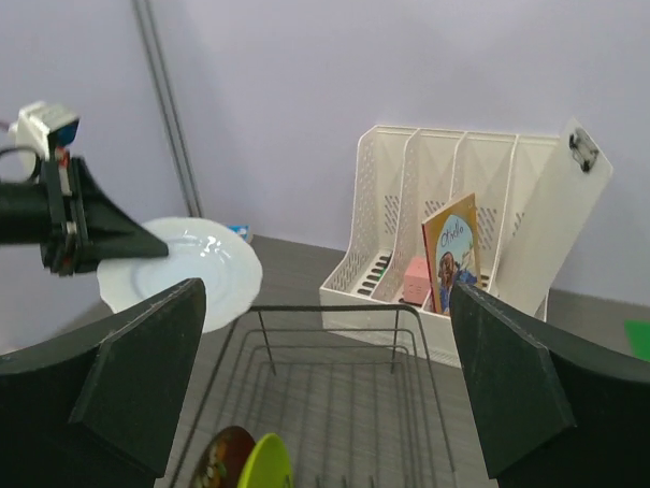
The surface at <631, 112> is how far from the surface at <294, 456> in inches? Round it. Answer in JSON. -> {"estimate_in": 25}
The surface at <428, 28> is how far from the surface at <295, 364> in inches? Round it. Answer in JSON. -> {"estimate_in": 22}
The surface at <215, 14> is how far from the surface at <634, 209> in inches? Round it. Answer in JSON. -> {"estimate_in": 31}
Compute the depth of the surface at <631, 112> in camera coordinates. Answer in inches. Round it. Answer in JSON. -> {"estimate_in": 23}
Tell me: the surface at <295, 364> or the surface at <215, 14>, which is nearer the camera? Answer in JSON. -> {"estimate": "surface at <295, 364>"}
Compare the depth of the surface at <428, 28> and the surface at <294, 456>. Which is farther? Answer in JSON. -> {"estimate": "surface at <428, 28>"}
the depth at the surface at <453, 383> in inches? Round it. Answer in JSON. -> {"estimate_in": 23}
